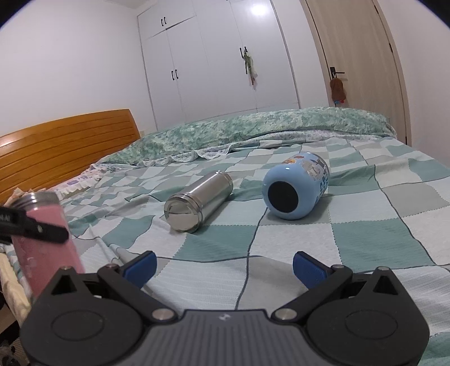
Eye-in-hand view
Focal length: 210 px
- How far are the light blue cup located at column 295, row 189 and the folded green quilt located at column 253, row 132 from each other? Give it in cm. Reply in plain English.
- It comes to 73.0 cm.
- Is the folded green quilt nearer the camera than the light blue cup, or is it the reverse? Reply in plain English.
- The light blue cup is closer to the camera.
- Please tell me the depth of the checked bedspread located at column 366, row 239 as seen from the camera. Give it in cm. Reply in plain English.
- 18.8 cm or so.
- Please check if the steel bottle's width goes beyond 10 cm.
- No
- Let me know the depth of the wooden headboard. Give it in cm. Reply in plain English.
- Its depth is about 123.6 cm.
